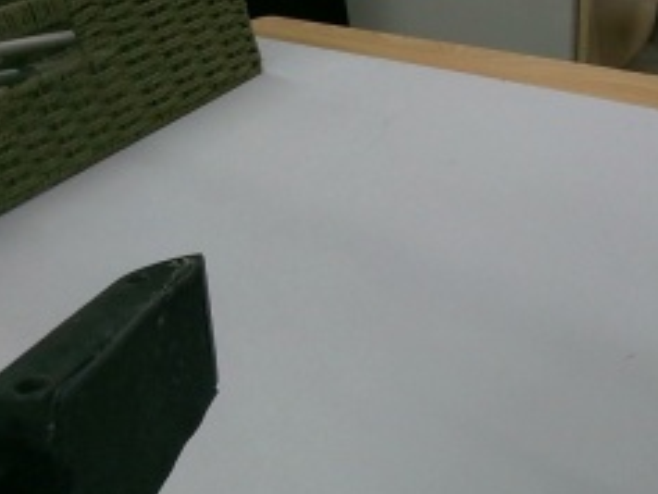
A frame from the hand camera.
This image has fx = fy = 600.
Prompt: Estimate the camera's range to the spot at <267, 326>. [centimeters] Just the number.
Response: 31.2

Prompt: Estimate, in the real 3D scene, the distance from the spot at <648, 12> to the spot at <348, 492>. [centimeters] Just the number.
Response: 191.9

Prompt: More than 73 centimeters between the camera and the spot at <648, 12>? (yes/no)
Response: Yes

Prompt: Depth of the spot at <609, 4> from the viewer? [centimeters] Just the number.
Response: 144.5

